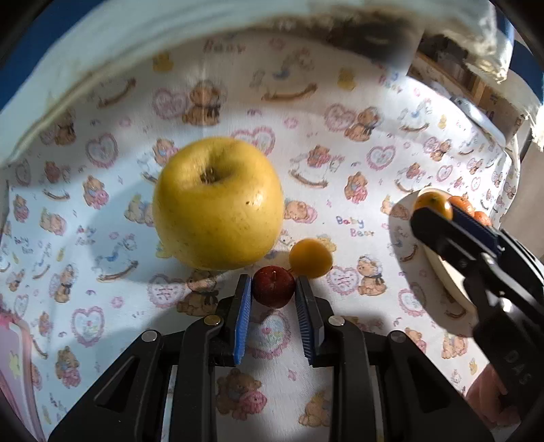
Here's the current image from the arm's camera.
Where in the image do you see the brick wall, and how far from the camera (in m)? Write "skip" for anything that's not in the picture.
skip

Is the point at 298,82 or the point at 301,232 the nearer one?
the point at 298,82

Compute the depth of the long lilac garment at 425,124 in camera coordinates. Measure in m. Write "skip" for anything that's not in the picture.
skip

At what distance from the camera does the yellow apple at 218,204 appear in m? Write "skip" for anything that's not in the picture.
approx. 0.094 m

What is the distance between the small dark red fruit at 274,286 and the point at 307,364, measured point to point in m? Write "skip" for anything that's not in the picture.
approx. 0.057 m

